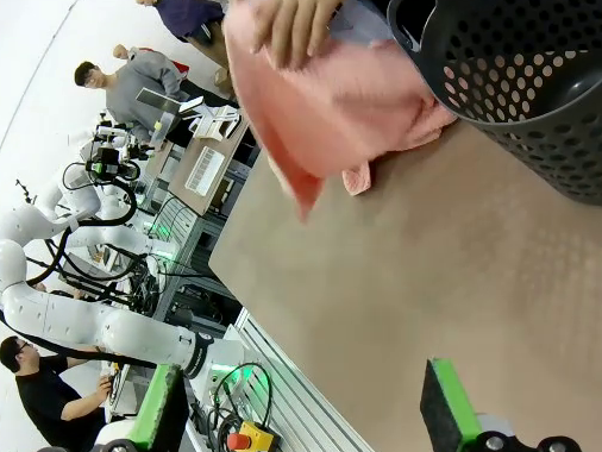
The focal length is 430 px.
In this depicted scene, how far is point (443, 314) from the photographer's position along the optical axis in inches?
20.09

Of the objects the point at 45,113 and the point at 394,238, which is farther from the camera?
the point at 45,113

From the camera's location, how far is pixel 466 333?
46.9 cm

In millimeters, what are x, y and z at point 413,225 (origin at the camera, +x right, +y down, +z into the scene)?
(166, -2, 620)

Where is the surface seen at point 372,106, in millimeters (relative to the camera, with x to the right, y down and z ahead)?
(104, -173, 599)

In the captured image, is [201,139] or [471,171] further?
[201,139]

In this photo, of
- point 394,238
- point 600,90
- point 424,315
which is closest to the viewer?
point 600,90

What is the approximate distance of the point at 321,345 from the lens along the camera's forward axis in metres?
0.68

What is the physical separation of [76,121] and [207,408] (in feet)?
10.75

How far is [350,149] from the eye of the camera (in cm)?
64.9

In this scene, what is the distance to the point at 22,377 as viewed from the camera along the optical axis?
213.9 cm

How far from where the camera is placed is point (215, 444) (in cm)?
104.1

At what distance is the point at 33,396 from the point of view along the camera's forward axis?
212.8 centimetres

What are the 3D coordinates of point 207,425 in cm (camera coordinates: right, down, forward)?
(-26.5, 56.4, 111.1)

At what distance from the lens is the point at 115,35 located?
342.4 centimetres

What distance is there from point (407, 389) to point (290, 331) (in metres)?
0.30

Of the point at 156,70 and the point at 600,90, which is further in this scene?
the point at 156,70

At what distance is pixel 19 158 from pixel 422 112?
12.716 ft

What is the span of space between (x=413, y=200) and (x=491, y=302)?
22.8 cm

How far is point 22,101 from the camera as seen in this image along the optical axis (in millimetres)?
3201

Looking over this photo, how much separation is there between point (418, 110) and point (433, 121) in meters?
0.03

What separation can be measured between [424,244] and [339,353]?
209 mm

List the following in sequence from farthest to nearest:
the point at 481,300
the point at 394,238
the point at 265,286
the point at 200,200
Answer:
the point at 200,200
the point at 265,286
the point at 394,238
the point at 481,300
